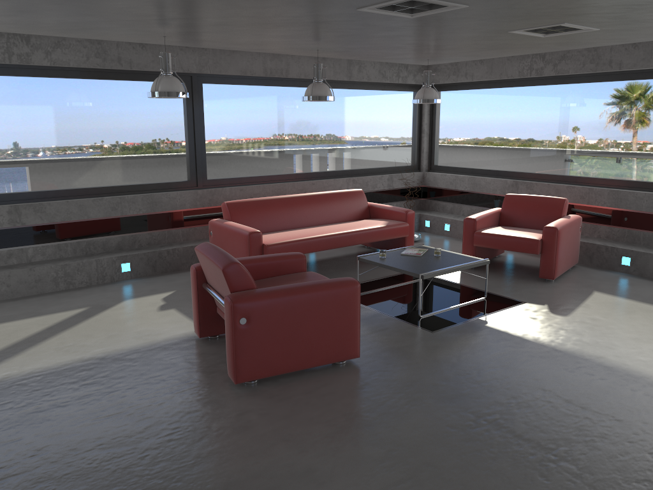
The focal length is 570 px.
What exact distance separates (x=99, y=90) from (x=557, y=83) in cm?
608

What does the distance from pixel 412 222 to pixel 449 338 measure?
9.88 ft

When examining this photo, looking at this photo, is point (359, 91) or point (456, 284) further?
point (359, 91)

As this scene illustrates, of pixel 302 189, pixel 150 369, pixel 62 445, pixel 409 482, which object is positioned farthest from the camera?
pixel 302 189

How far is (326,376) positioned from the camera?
4193 mm

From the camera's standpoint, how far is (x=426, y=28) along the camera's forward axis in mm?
4949

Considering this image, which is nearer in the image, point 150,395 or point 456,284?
point 150,395

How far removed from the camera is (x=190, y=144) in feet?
24.4

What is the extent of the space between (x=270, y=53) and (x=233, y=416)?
18.4ft

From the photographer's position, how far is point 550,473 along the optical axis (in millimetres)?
3036

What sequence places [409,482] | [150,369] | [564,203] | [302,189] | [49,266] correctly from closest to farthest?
[409,482]
[150,369]
[49,266]
[564,203]
[302,189]

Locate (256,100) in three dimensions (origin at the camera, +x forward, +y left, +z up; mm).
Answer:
(7958, 992, 2033)

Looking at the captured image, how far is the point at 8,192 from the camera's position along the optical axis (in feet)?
20.7

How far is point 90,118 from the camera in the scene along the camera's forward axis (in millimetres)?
6696

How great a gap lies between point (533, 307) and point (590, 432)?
241 centimetres

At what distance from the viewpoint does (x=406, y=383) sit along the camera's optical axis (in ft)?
13.4

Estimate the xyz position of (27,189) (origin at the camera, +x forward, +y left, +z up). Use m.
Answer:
(6.42, 3.39, 0.63)

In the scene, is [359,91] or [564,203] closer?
[564,203]

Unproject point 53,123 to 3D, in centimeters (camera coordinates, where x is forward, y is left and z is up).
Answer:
(647, 312, 139)

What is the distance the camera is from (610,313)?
553cm

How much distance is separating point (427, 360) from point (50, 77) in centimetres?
516

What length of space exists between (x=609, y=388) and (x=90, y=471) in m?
3.41

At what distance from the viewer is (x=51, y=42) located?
243 inches
